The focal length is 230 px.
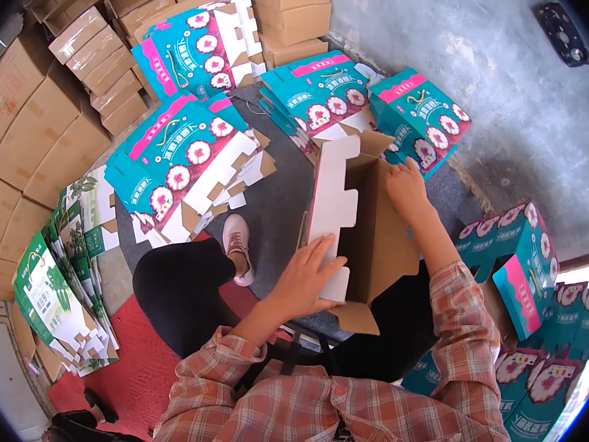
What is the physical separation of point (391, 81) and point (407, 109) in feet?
0.573

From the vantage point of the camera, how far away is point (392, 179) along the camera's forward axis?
0.377 m

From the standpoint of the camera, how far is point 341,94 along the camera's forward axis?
88.3cm

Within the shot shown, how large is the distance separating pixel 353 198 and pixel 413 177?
0.117 metres

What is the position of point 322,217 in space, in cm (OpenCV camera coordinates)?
(5.3, -0.7, 42.6)

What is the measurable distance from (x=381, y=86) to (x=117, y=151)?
1.090 meters

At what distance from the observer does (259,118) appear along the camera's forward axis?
37.84 inches

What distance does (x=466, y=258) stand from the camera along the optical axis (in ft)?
2.122

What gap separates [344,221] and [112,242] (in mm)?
953

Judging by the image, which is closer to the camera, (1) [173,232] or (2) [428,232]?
(2) [428,232]

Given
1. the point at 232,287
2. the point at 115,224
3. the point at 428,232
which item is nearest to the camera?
the point at 428,232

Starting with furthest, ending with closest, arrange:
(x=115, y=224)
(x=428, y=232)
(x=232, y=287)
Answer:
(x=115, y=224) > (x=232, y=287) > (x=428, y=232)

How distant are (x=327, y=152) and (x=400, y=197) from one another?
187 millimetres

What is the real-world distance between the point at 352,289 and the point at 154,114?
98.0 cm

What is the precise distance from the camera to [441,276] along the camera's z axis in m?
0.282

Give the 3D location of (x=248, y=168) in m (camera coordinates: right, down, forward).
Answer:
(-0.171, -0.196, 0.817)

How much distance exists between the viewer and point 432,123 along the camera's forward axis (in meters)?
0.662

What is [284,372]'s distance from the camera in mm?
356

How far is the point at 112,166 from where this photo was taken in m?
0.678

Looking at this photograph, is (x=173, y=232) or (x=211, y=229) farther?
(x=211, y=229)

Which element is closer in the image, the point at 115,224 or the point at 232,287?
the point at 232,287

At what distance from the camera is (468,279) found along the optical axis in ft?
0.826

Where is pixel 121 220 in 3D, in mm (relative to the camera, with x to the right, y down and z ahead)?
(-775, 0, 804)
